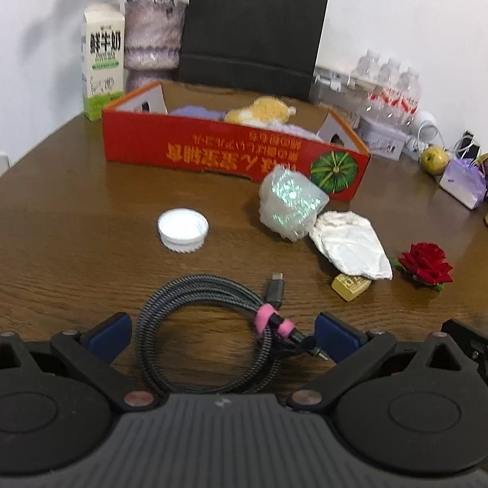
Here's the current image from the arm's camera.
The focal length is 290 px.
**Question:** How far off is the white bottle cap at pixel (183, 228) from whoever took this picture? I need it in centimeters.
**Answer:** About 22.9 cm.

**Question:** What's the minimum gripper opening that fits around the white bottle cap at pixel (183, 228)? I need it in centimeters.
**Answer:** About 3.9 cm.

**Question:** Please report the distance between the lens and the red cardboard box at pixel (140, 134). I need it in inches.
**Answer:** About 12.1 in.

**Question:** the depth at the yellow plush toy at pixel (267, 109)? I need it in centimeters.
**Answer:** About 37.3 cm.

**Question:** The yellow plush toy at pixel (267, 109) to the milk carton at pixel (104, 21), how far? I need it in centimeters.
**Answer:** About 33.2 cm.

